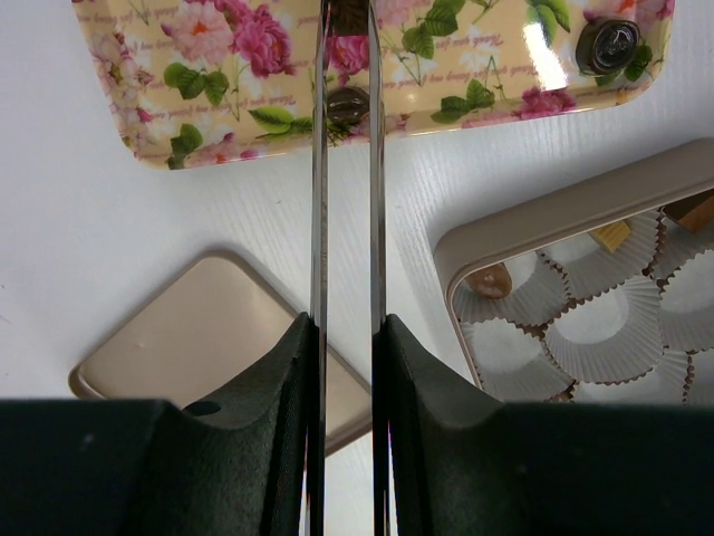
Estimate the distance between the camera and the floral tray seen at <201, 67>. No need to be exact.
24 cm
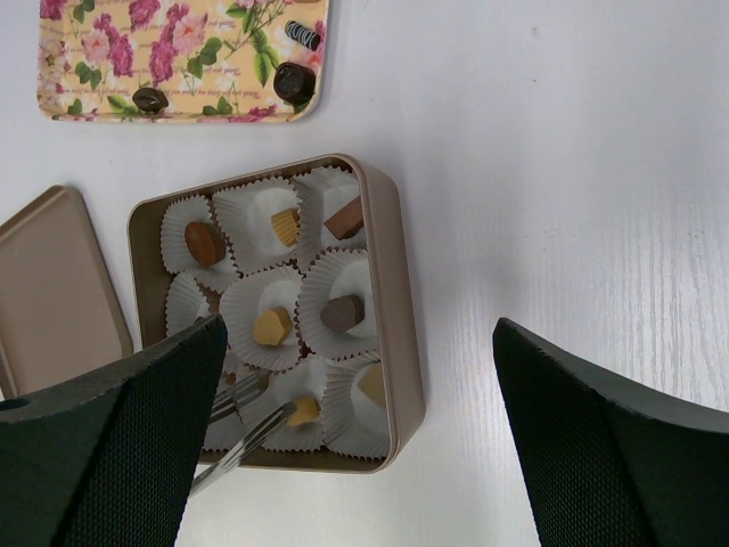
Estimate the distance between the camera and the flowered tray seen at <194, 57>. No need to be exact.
35 cm
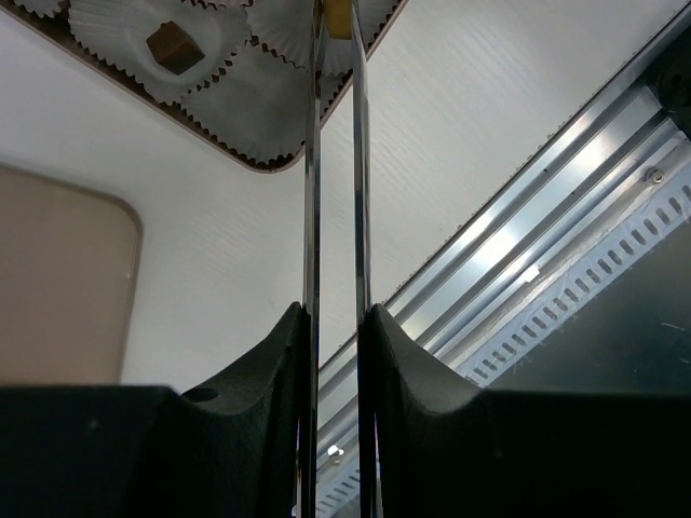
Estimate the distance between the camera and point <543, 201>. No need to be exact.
31 cm
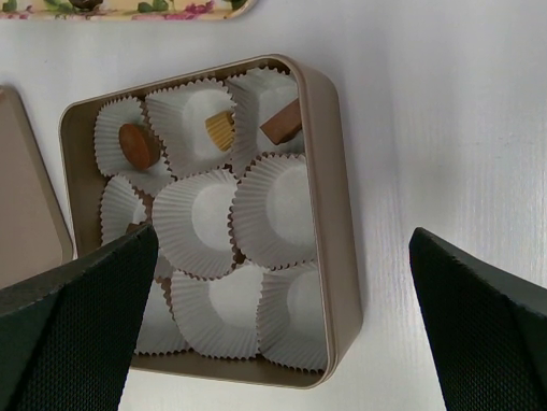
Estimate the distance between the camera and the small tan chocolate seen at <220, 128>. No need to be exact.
28 cm
